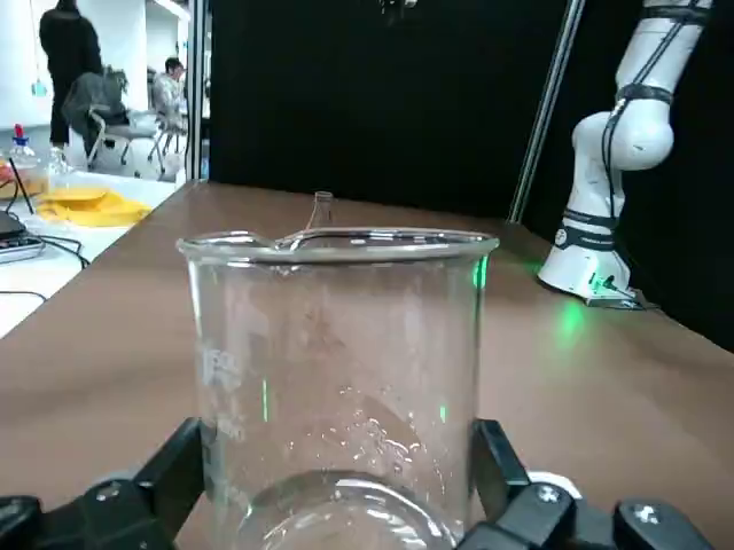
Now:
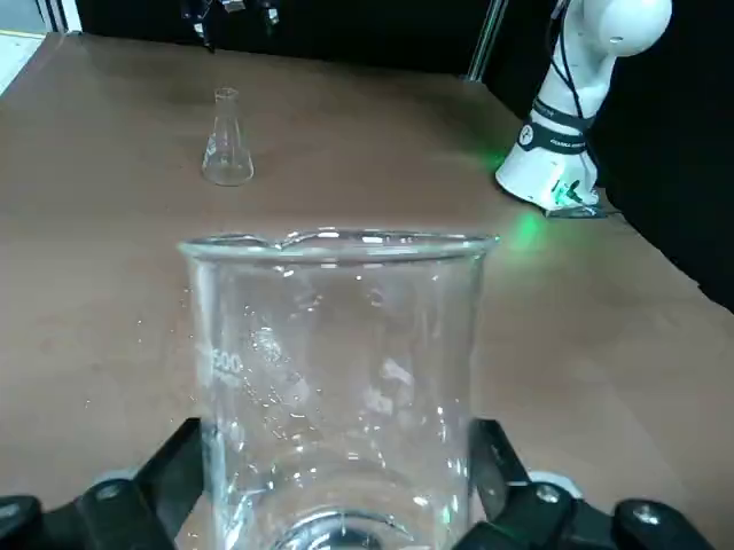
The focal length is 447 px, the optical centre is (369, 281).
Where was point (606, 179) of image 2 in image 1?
[641, 281]
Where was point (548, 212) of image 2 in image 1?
[589, 301]
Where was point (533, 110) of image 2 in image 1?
[564, 218]
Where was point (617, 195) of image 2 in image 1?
[656, 297]
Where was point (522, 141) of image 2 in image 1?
[558, 242]
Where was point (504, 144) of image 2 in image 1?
[542, 256]
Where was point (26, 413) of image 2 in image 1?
[166, 369]
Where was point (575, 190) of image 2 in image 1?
[610, 282]
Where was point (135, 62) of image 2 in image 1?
[246, 197]
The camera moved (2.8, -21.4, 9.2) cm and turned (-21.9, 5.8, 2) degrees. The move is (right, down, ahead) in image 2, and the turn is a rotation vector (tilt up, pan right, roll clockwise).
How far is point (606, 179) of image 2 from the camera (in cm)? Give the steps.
In image 1: (641, 281)
Lens distortion: small
Without the rotation = (641, 281) rotated by (21.9, -5.8, -2) degrees = (597, 97)
Parallax in y = 97 - 179 = -82 px
Pixels from centre = 97 - 281 = -184 px
Depth = (focal length * move down - pixels from centre * move ahead) / parallax = (447 * (-21.4) - (-184) * 9.2) / (-82) = (-9565.8 - (-1692.8)) / (-82) = -7873 / (-82) = 96.0 cm
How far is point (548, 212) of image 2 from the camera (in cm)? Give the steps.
In image 1: (589, 301)
Lens distortion: small
Without the rotation = (589, 301) rotated by (21.9, -5.8, -2) degrees = (544, 120)
Parallax in y = 120 - 212 = -92 px
Pixels from centre = 120 - 281 = -161 px
Depth = (focal length * move down - pixels from centre * move ahead) / parallax = (447 * (-21.4) - (-161) * 9.2) / (-92) = (-9565.8 - (-1481.2)) / (-92) = -8084.6 / (-92) = 87.9 cm
